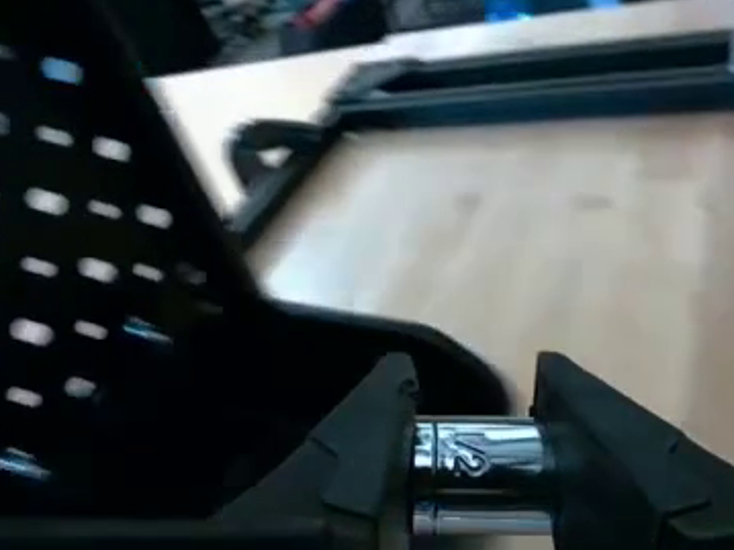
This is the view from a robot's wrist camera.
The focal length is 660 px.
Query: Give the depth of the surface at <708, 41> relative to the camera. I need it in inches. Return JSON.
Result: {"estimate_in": 16.2}
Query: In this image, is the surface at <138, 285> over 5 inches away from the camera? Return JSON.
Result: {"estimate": true}
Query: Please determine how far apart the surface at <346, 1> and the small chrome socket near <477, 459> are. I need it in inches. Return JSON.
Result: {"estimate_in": 91.8}
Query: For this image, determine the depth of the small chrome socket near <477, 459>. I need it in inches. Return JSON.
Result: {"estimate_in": 3.5}
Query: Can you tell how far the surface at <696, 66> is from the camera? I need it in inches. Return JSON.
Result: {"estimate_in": 16.5}
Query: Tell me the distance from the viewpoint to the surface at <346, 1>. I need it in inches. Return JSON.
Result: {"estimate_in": 87.4}
